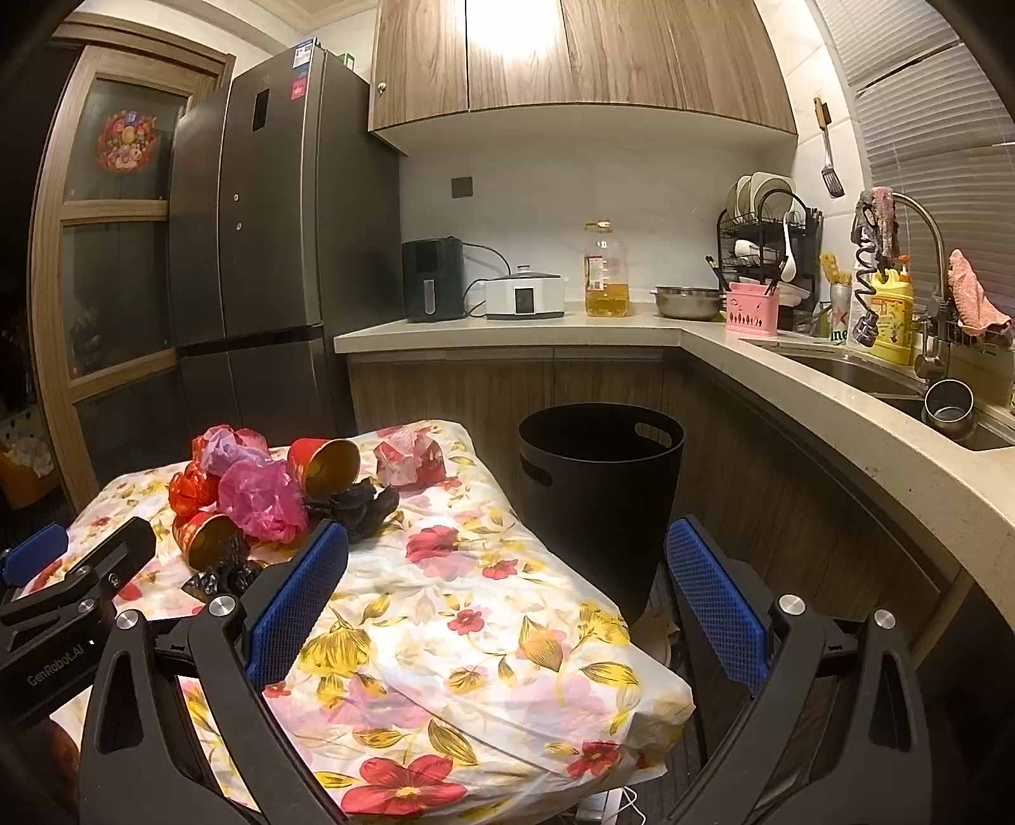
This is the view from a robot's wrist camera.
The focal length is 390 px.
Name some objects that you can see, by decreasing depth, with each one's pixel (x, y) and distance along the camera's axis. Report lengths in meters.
black air fryer: [434, 285], 1.284 m
cooking oil bottle: [606, 277], 1.234 m
stainless steel bowl: [677, 303], 1.221 m
white rice cooker: [523, 296], 1.200 m
black dish rack: [764, 230], 0.950 m
gray refrigerator: [284, 226], 0.865 m
pink plastic bag: [406, 457], 0.511 m
black trash can: [600, 480], 0.413 m
red paper cup: [323, 468], 0.393 m
pink plastic bag: [223, 447], 0.348 m
pink plastic bag: [259, 495], 0.346 m
red plastic bag: [193, 489], 0.331 m
red paper cup: [201, 539], 0.299 m

